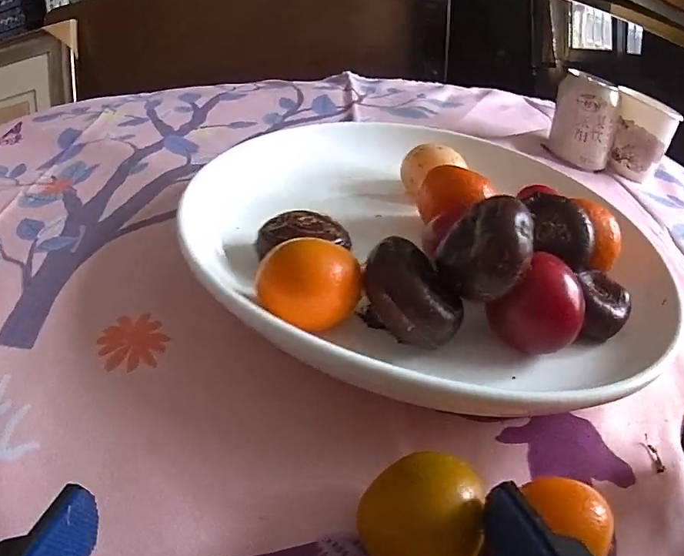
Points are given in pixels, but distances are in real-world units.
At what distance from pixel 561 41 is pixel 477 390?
2.825 metres

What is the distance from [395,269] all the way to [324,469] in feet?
0.235

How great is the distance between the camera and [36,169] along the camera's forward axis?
339mm

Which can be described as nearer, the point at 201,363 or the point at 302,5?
the point at 201,363

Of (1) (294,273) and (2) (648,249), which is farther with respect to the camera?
(2) (648,249)

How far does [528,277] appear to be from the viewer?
0.555 ft

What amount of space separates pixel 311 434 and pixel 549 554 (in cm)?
9.6

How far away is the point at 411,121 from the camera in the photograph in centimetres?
43.9

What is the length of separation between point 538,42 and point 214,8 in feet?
2.517

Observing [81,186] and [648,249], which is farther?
[81,186]

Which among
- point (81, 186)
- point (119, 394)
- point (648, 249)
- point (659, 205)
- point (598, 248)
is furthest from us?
point (659, 205)

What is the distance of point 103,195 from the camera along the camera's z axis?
290 mm

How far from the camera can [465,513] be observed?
0.351 ft

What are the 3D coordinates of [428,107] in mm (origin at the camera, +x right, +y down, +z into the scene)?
(96, -186, 486)

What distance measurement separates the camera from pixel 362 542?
0.126 m

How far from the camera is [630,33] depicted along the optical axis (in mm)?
1714

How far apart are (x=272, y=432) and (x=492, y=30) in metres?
1.122

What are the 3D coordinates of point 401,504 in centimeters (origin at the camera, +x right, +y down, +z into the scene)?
(1.6, 5.7, 11.0)

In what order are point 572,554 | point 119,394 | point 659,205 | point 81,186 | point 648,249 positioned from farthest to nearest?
point 659,205, point 81,186, point 648,249, point 119,394, point 572,554

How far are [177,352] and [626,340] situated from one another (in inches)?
7.81

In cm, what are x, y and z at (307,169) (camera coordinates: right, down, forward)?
(-2.1, -6.9, 29.3)

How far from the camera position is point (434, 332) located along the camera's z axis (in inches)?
6.41

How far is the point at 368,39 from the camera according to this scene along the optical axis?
1038 mm
